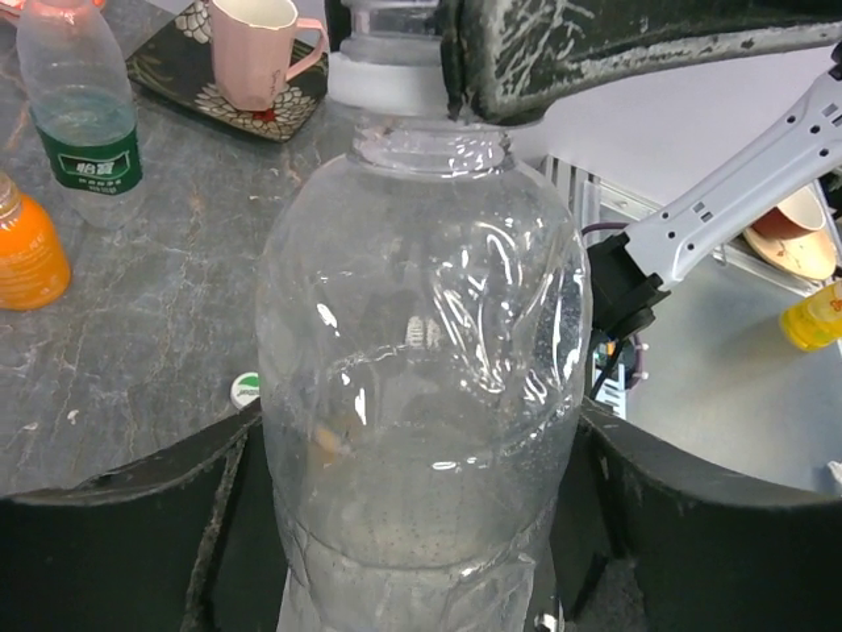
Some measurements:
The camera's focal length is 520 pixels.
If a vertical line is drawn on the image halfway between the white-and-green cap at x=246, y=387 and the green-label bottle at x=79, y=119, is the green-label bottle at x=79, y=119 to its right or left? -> left
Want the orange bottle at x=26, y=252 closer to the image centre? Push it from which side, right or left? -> left
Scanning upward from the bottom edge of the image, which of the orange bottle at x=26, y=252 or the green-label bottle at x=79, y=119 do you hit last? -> the green-label bottle
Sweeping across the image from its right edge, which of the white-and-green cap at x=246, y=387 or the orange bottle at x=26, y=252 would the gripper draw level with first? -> the white-and-green cap
